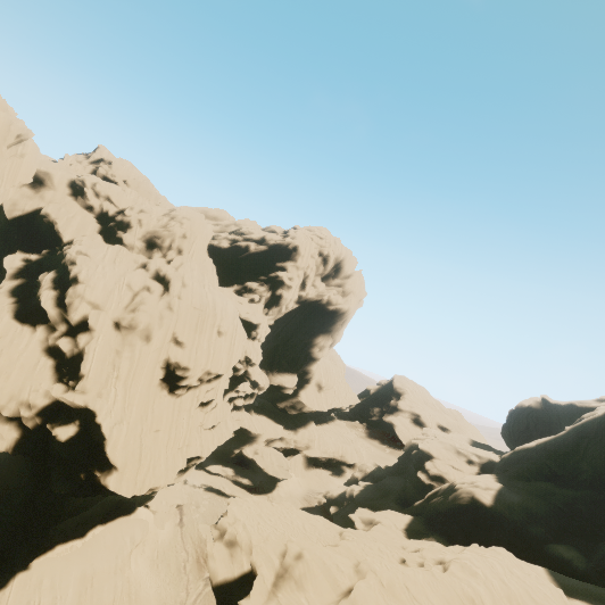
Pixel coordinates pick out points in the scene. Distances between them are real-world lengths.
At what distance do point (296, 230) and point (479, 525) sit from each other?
1986 inches

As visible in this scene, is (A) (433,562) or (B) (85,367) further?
(B) (85,367)

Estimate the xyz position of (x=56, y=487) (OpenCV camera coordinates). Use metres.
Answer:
(-19.78, 14.86, 28.18)

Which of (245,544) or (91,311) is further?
(91,311)

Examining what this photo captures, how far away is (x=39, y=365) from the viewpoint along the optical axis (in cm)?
3291

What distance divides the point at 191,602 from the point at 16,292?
40132 millimetres

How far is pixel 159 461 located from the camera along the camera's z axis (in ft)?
114

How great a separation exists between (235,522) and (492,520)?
90.3 feet

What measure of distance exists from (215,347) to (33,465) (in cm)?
2013

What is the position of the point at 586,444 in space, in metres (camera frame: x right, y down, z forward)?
(33.74, 16.95, 42.99)

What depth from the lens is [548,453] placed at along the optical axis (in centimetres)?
4577

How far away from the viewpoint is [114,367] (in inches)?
1346

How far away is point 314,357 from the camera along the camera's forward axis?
7541cm

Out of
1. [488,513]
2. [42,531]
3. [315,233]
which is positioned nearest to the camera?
[42,531]

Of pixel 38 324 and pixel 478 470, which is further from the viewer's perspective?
pixel 478 470

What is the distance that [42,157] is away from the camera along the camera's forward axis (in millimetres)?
60010

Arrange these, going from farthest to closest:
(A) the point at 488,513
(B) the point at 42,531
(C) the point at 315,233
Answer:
(C) the point at 315,233 > (A) the point at 488,513 > (B) the point at 42,531

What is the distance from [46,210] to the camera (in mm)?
45874

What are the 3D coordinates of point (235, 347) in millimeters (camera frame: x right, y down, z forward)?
(-8573, 5843, 46239)

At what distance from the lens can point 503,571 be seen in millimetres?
27216

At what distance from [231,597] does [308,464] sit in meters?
51.6

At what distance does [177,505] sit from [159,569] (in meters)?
10.1

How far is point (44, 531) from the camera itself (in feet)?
107
